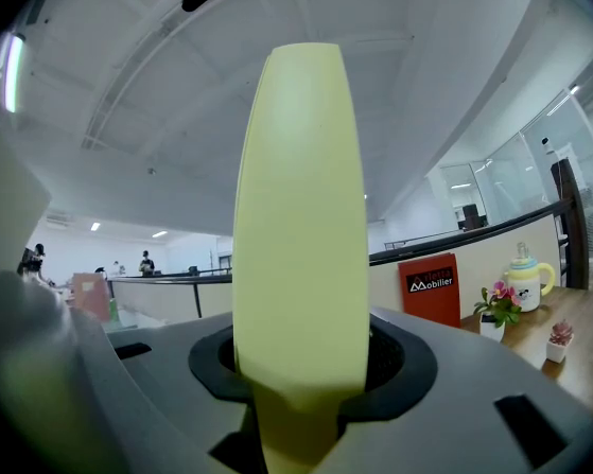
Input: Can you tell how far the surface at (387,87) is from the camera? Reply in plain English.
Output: The range from the camera to the surface at (387,87) is 1.82 metres.
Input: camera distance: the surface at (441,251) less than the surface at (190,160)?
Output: Yes
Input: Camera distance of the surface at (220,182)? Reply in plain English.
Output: In this image, the depth of the surface at (220,182) is roughly 3.83 metres.
